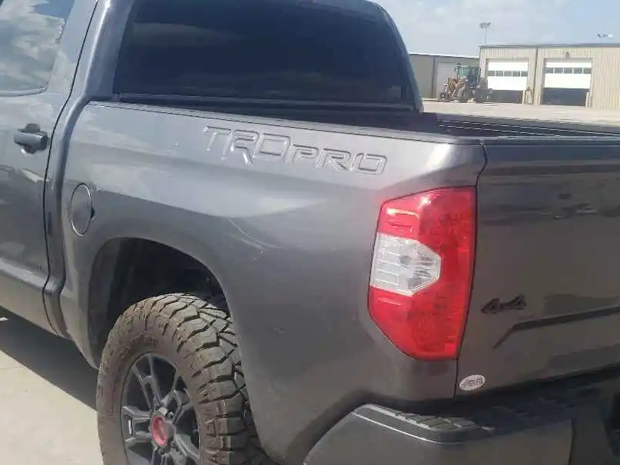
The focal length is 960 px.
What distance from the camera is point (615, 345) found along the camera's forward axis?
2747 millimetres

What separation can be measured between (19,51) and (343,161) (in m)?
2.25

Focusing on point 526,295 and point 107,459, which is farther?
point 107,459

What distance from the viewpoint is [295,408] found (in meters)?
2.61

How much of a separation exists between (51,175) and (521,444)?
81.7 inches

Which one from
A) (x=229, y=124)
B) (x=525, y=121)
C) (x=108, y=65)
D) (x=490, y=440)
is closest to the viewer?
(x=490, y=440)

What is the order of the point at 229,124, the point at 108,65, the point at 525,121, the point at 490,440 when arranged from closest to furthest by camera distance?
the point at 490,440, the point at 229,124, the point at 108,65, the point at 525,121

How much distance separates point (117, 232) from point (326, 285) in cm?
104

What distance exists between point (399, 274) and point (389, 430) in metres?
0.39

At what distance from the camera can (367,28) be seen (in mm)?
4627

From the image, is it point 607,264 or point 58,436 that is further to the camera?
point 58,436

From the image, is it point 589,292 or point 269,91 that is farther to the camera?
point 269,91

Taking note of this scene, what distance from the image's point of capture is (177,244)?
3.00 m

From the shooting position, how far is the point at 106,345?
3.34 m

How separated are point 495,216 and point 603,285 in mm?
485

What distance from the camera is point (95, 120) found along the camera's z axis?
3.48m

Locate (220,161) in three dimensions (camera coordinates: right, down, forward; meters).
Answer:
(-0.27, -0.22, 2.89)

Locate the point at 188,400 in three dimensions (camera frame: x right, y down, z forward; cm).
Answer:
(-39, 53, 304)

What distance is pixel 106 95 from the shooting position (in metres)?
3.66

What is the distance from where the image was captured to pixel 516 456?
2393 mm

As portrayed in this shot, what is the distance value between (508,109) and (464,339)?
168 feet

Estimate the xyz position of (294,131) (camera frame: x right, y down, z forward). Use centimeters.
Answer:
(-4, -28, 270)

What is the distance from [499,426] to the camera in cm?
240
